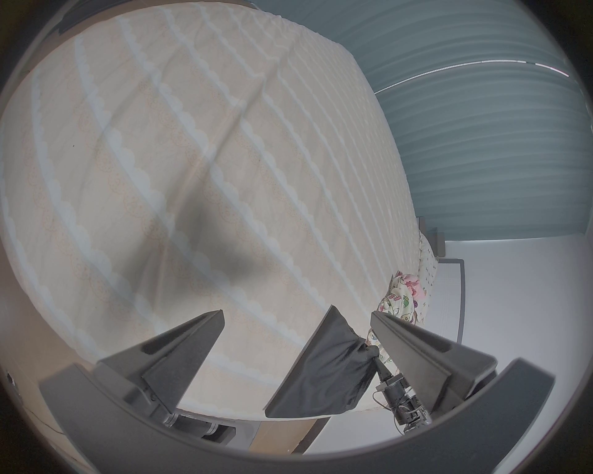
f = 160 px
> When you look at this photo, can you tell me which of the two, the spot at (283, 213) or the spot at (210, 248), is positioned farther away from the camera that took it?
a: the spot at (210, 248)
b: the spot at (283, 213)
b: the spot at (283, 213)
> Estimate the camera's range to the spot at (285, 251).
a: 11 centimetres
b: 5 centimetres
c: 22 centimetres
c: 22 centimetres
> Is it more than 8.6 centimetres from the camera to the spot at (211, 356)?
a: No
b: Yes
b: Yes
> How far from the camera would you say the spot at (360, 268) is?
a: 38 centimetres
b: 58 centimetres
a: 38 centimetres
> Please report the distance between the lens and the spot at (170, 159).
a: 8 centimetres
b: 13 centimetres
b: 13 centimetres
> How far does the camera sit from the spot at (382, 249)?
a: 50 centimetres
b: 25 centimetres
a: 50 centimetres
